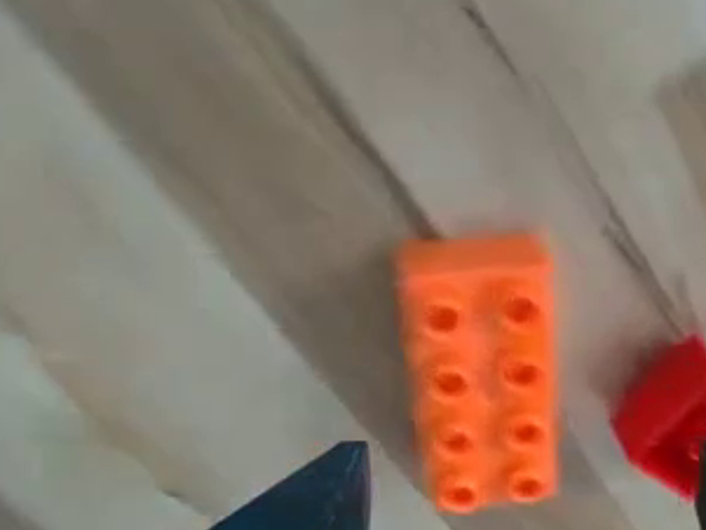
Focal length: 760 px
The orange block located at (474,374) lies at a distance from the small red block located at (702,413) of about 0.06 metres.
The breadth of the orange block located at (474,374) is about 0.03 metres.
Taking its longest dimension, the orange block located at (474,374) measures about 0.06 metres.
